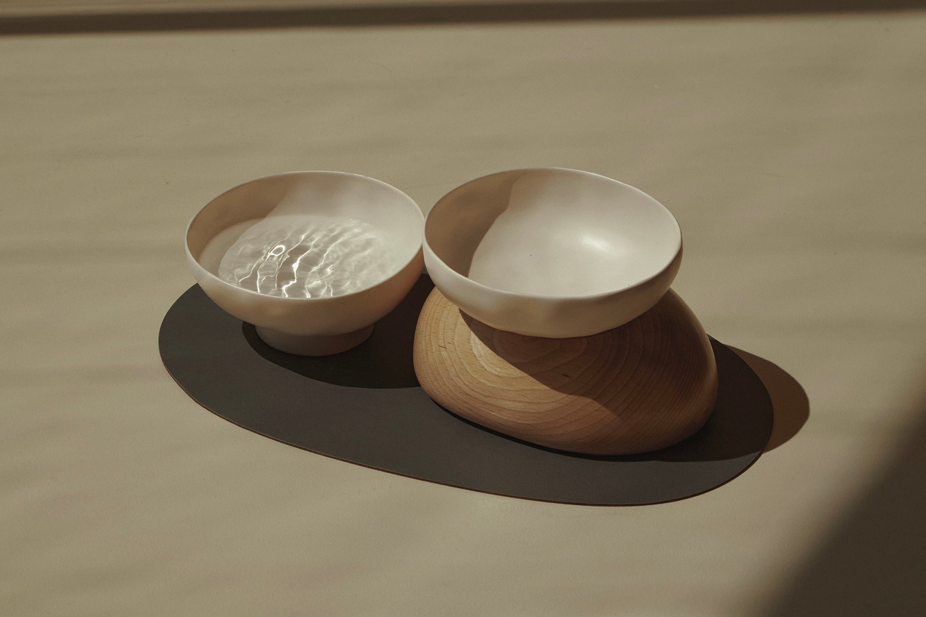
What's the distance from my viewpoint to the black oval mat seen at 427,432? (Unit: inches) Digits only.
27.7
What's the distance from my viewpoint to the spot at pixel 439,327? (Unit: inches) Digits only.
27.9
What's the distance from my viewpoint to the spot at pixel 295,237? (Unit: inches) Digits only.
30.9
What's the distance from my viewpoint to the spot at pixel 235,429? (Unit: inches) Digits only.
28.6
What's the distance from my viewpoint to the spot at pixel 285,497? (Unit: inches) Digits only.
27.1
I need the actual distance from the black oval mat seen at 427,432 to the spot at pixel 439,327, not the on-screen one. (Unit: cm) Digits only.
5.8
